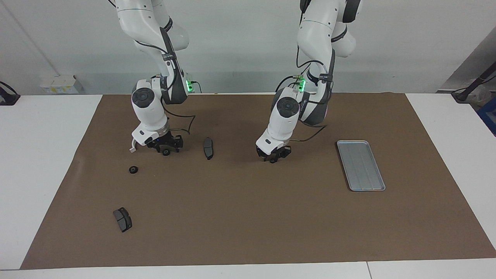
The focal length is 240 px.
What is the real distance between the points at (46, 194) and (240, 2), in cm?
140.4
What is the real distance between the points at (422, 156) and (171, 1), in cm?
158.6
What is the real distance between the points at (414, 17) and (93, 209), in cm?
213.3
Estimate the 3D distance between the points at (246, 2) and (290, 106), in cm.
107.8
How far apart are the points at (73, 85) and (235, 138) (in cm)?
157.8
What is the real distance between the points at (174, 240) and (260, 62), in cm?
144.4
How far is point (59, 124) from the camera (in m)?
1.10
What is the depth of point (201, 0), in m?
1.46
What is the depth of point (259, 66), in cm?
188.6
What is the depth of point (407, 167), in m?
1.01
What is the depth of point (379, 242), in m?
0.83
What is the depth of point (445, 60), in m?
1.91
